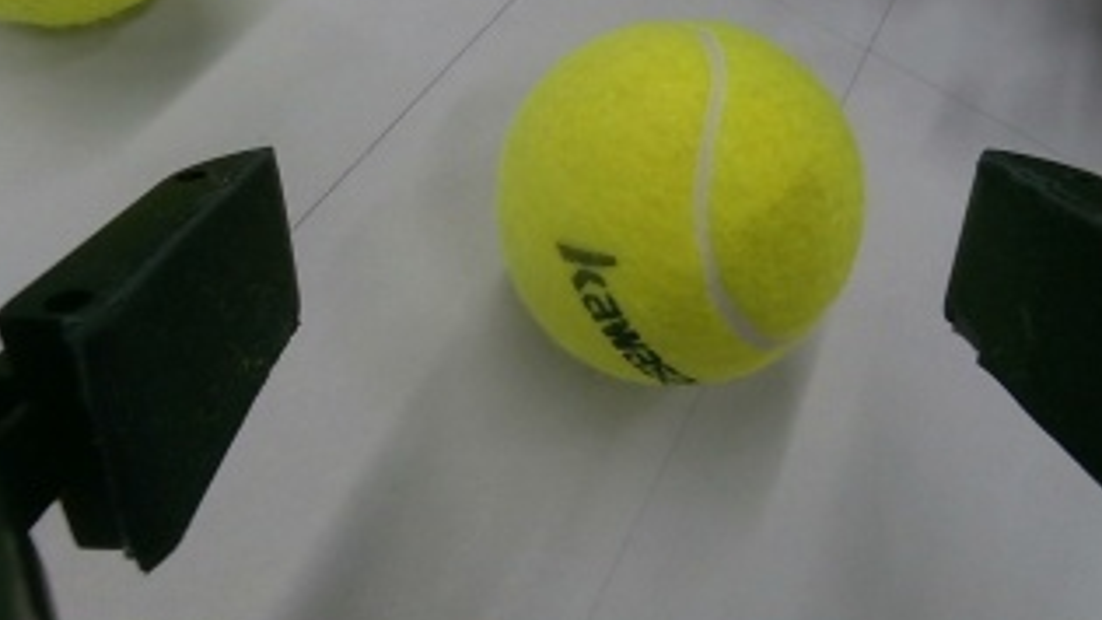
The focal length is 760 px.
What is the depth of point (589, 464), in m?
0.15
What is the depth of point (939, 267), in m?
0.19
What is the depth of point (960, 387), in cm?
17.4
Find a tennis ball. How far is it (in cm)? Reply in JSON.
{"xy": [680, 201], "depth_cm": 11.2}
